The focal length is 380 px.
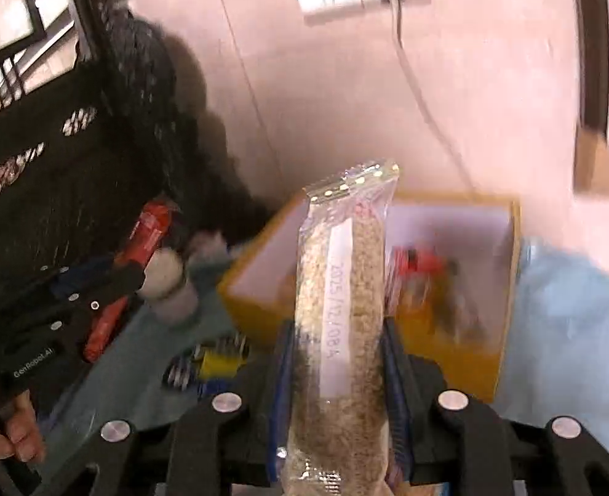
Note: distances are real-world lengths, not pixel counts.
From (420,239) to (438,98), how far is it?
0.20m

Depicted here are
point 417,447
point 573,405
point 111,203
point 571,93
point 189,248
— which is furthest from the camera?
point 189,248

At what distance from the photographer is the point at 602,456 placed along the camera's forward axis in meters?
0.05

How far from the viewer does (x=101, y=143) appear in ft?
1.81

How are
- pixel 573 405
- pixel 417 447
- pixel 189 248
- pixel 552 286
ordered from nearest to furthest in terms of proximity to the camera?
pixel 417 447
pixel 573 405
pixel 552 286
pixel 189 248

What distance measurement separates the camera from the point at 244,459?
0.218 ft

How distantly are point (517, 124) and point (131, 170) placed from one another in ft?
2.00

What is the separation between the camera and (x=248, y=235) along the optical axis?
0.66 m

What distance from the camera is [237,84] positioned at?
55.4 centimetres

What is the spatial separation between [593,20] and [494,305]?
13.92 inches

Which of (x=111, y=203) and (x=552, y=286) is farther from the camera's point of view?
(x=111, y=203)

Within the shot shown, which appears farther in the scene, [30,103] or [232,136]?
[232,136]

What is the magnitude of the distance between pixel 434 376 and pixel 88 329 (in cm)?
17.9

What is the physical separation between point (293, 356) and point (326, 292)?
0.077 ft

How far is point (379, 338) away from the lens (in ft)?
0.37

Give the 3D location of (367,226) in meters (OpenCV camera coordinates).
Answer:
(0.022, -0.008, 0.131)

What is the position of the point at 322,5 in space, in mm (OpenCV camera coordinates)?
(16, -303, 407)

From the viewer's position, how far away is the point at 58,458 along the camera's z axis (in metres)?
0.41

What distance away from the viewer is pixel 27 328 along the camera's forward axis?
0.526 feet

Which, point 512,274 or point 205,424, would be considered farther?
point 512,274

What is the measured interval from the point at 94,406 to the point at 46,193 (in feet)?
1.08

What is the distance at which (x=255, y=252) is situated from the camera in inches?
19.45

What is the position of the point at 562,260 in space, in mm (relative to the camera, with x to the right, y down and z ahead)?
(348, 21, 428)
